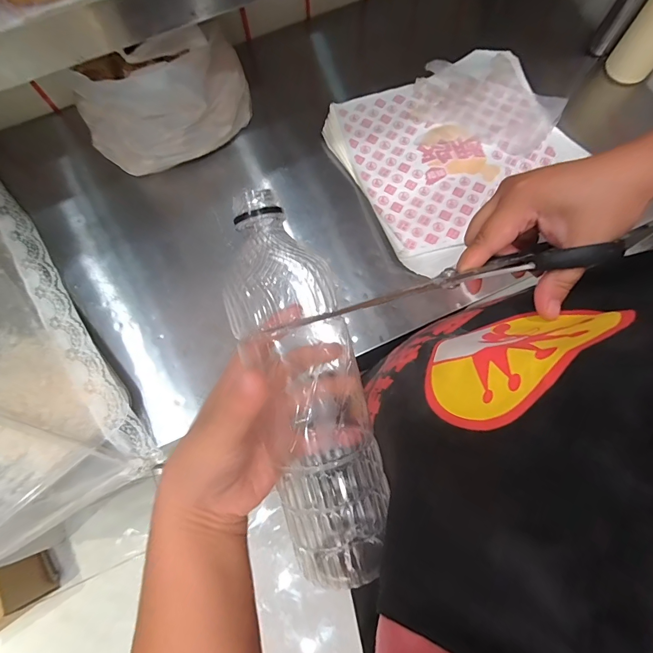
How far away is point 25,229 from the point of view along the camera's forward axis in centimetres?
55.2

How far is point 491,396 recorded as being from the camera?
7.70 inches

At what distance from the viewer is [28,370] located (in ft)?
1.560

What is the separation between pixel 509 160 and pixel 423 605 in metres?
0.602

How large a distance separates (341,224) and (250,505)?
439 millimetres

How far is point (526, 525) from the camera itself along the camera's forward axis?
0.139 meters

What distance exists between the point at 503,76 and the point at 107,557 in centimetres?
161.1

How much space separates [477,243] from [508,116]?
47.7 cm

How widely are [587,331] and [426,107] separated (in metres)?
0.550

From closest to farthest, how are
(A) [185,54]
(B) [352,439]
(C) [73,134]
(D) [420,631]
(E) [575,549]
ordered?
(E) [575,549], (D) [420,631], (B) [352,439], (A) [185,54], (C) [73,134]

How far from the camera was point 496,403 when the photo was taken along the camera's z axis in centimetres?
18.9

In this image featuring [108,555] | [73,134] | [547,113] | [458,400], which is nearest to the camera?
[458,400]

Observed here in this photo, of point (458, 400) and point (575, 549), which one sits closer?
point (575, 549)

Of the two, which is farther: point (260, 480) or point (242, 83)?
point (242, 83)

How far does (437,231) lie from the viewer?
542 mm

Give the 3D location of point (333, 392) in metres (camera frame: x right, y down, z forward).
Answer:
(0.005, 0.046, 0.261)

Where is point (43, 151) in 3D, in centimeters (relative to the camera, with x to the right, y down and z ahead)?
(-50.5, -31.3, 66.3)

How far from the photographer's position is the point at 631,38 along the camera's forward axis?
58.9 cm

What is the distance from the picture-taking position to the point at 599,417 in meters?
0.137

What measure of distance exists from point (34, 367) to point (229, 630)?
44.4 centimetres

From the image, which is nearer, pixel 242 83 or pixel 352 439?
pixel 352 439

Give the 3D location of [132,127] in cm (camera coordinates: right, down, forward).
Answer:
(-26.3, -27.0, 50.4)

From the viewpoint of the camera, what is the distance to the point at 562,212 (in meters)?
0.229
